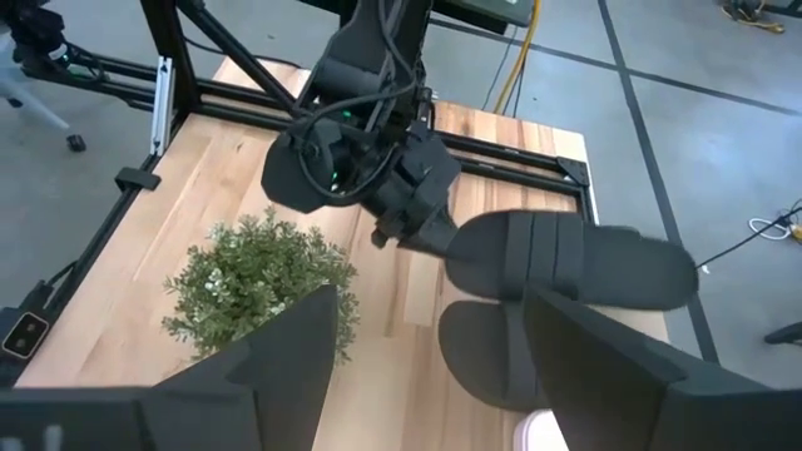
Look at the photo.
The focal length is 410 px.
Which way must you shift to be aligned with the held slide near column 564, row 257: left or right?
right
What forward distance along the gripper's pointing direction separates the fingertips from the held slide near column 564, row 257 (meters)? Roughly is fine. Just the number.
0.29
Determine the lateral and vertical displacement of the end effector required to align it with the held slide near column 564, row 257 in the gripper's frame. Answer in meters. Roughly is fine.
right: 0.16 / down: 0.12
